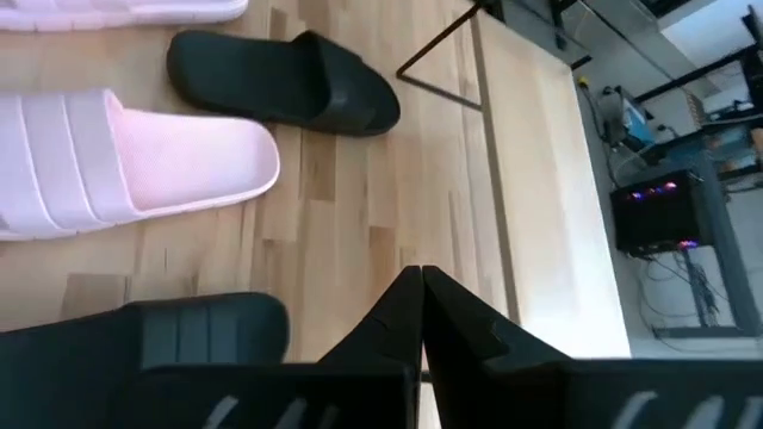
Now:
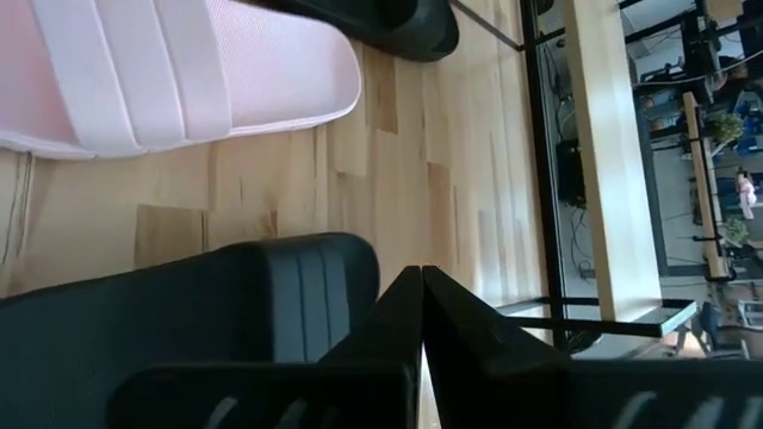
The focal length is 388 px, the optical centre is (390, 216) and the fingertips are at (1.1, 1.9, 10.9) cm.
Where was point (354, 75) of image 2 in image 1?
[273, 158]
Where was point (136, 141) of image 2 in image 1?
[57, 225]
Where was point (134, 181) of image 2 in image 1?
[68, 255]
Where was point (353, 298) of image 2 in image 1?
[253, 351]
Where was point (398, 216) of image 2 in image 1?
[331, 276]
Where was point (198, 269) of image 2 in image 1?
[93, 325]
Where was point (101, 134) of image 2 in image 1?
[26, 220]
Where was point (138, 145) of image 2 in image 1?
[61, 228]
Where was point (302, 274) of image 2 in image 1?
[180, 330]
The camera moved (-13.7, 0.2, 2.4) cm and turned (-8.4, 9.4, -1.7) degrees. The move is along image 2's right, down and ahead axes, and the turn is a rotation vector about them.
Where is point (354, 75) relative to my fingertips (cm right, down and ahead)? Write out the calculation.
Match in image 1: (273, 158)
Lens distortion: small
With the camera's turn undone = (273, 158) rotated by (8.4, -9.4, 1.7) degrees = (196, 87)
Shift in x = 196 - 354 = -158 px
Pixels from centre = 196 - 390 = -194 px
Depth = (focal length × move right - pixels from centre × move ahead) / shift = (388 × (-13.7) - (-194) × 2.4) / (-158) = (-5315.6 - (-465.6)) / (-158) = -4850 / (-158) = 30.7 cm
Right of the camera = (x - centre x) × depth / focal length = (354 - 390) × 30.7 / 388 = -2.8 cm
Down from the camera = (y - centre y) × depth / focal length = (75 - 216) × 30.7 / 388 = -11.2 cm
From the fingertips = (right, down, depth) - fingertips = (-2.8, -11.2, 30.7) - (1.1, 1.9, 10.9) = (-3.9, -13.1, 19.8) cm
Between the fingers? no
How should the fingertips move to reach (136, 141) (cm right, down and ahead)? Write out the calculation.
Match in image 1: (57, 225)
Lens distortion: small
With the camera's turn undone = (57, 225) rotated by (8.4, -9.4, 1.7) degrees = (-77, 151)
Shift in x = -77 - 136 = -213 px
Pixels from centre = -77 - 390 = -467 px
Depth = (focal length × move right - pixels from centre × move ahead) / shift = (388 × (-13.7) - (-467) × 2.4) / (-213) = (-5315.6 - (-1120.8)) / (-213) = -4194.8 / (-213) = 19.7 cm
Right of the camera ≈ -13.1 cm
Down from the camera ≈ -3.9 cm
From the fingertips = (right, down, depth) - fingertips = (-13.1, -3.9, 19.7) - (1.1, 1.9, 10.9) = (-14.2, -5.8, 8.8) cm
Between the fingers? no
